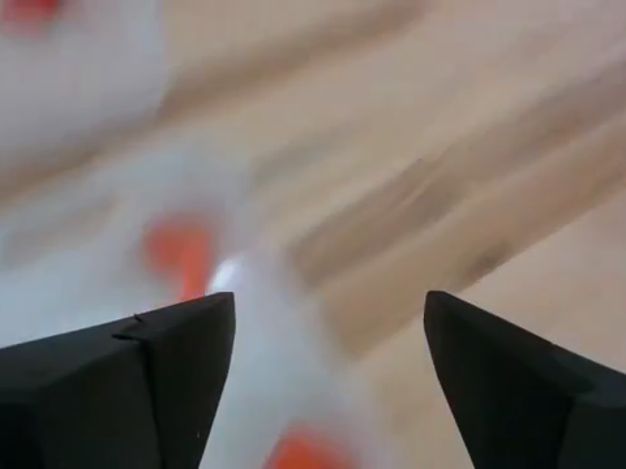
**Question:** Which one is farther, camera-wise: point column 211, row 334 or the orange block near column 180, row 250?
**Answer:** The farther one is the orange block near column 180, row 250.

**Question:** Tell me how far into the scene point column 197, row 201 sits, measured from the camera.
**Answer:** Depth: 0.257 meters.

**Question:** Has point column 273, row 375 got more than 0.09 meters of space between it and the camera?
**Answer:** yes

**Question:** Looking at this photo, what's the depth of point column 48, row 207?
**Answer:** Depth: 0.238 meters.

